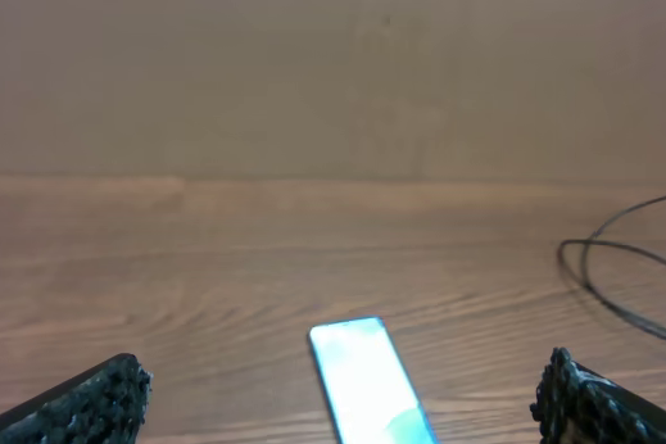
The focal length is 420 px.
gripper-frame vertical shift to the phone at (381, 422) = down 21.7 centimetres
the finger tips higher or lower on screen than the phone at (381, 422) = higher
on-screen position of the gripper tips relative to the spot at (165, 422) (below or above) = above
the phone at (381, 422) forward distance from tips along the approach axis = 16.4 centimetres
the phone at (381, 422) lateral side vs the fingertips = right
